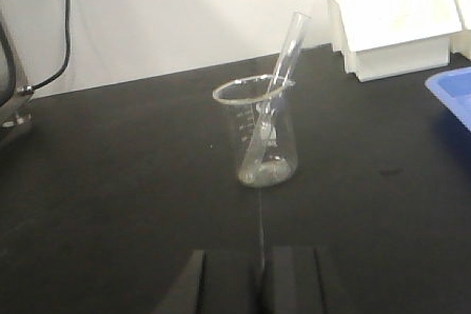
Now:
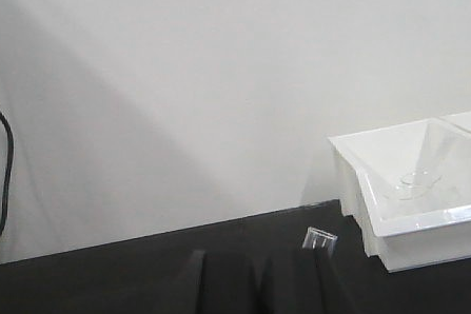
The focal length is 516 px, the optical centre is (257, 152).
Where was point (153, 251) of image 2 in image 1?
[184, 79]
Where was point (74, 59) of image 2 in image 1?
out of view
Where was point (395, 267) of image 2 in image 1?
[365, 77]
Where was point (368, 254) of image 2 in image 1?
[347, 71]
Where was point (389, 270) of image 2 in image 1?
[361, 80]
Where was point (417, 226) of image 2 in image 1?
[381, 42]
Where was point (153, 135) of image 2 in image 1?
out of view
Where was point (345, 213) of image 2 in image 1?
[334, 50]
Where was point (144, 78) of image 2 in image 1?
out of view
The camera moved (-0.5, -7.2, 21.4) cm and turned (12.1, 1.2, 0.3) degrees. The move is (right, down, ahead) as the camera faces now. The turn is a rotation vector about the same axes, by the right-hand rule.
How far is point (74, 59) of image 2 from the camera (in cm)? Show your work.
Same point in image 1: out of view, so can't triangulate
Estimated depth ≈ 76.0 cm
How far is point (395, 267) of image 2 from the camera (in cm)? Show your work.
Same point in image 1: (365, 77)
Lens distortion: small
Corrected for the turn = (365, 77) rotated by (-12.1, -1.2, -0.3) degrees = (353, 186)
Disparity in y = 186 - 267 = -81 px
Pixels from centre = 186 - 152 = 34 px
Depth = (focal length · move down - pixels from centre · move ahead) / disparity = (516 · (-7.2) - 34 · 21.4) / (-81) = (-3715.2 - 727.6) / (-81) = -4442.8 / (-81) = 54.8 cm
